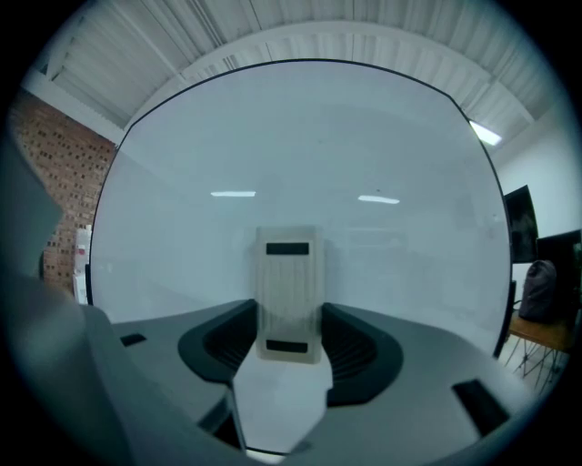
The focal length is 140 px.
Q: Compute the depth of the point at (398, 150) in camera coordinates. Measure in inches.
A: 5.4
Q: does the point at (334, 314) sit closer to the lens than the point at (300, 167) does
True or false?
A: True
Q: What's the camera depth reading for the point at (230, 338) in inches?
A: 2.4
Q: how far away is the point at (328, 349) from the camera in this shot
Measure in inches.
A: 3.0
